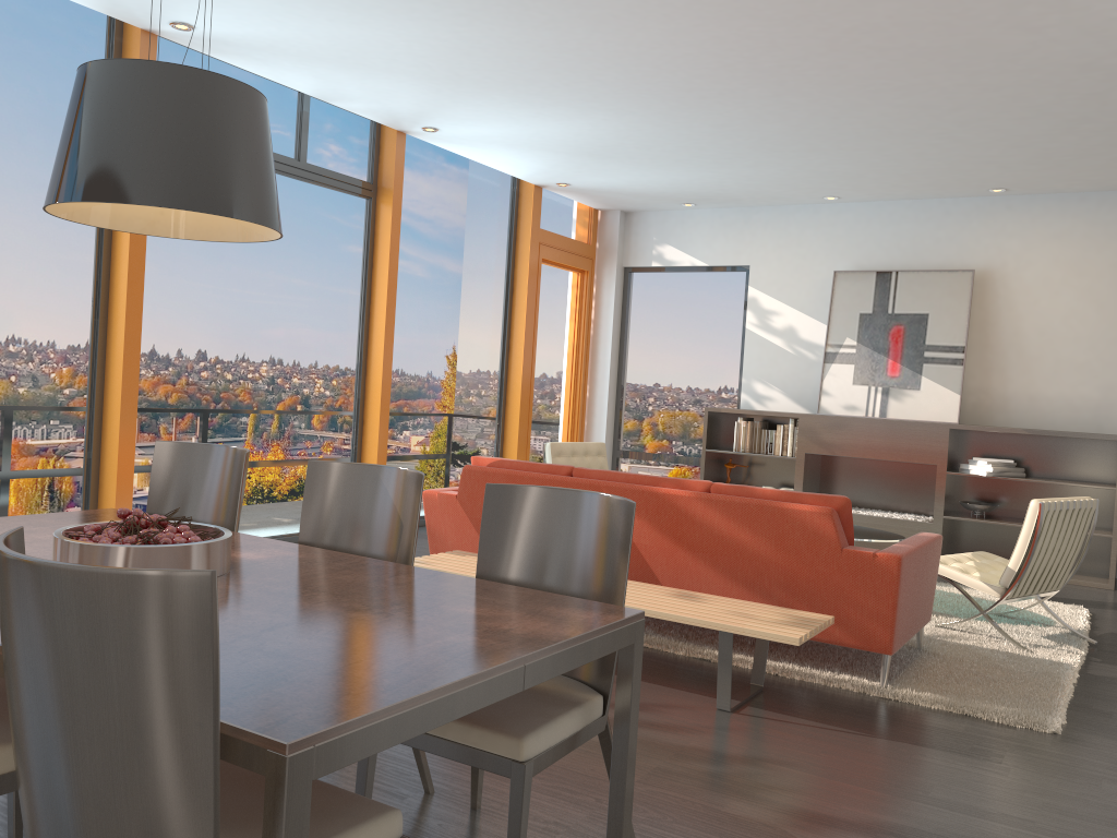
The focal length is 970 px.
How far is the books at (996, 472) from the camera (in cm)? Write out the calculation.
Edge pixels: (960, 470), (1025, 473)
Physical span ≈ 53.5 cm
Span in the image = √((1025 − 960)² + (473 − 470)²) = 65 px
Distance = focal length × physical span / span in the image = 970 × 53.5 / 65 = 798.4 cm
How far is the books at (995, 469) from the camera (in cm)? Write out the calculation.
Edge pixels: (959, 468), (1025, 471)
Physical span ≈ 54.0 cm
Span in the image = √((1025 − 959)² + (471 − 468)²) = 66 px
Distance = focal length × physical span / span in the image = 970 × 54.0 / 66 = 793.6 cm
